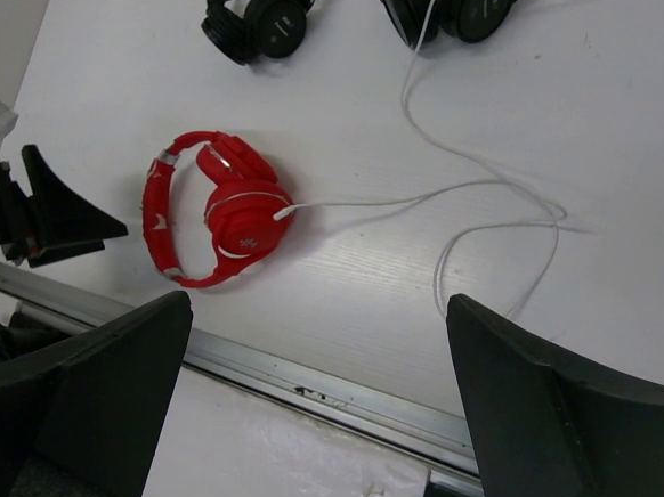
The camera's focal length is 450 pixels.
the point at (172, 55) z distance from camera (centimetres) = 60.8
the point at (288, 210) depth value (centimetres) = 42.3
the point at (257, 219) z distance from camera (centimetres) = 42.1
